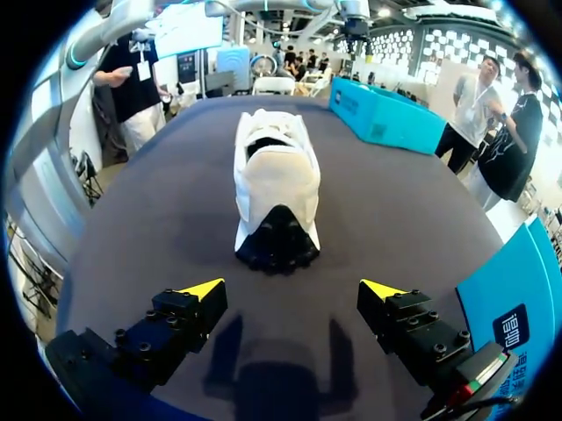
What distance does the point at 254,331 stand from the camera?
0.468 feet

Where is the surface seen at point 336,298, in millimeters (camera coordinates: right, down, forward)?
(44, 85, 172)

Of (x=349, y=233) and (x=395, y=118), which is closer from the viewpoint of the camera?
(x=349, y=233)

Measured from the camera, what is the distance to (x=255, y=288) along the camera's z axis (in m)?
0.17

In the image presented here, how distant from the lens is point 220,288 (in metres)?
0.11

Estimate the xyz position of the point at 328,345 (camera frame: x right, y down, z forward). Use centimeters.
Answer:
(3.3, 12.0, 13.8)

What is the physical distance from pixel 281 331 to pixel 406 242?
20.2cm

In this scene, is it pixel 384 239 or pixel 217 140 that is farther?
pixel 217 140

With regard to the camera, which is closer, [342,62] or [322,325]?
[322,325]

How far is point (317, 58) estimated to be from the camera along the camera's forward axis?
14.124 ft

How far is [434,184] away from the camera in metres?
0.35

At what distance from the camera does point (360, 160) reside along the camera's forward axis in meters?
0.37

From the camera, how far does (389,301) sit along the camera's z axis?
75 mm

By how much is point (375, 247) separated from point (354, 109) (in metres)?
0.44

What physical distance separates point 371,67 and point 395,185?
7.83 m

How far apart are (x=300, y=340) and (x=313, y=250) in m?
0.09

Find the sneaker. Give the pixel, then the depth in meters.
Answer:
(274,188), 0.130 meters

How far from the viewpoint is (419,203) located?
0.958ft
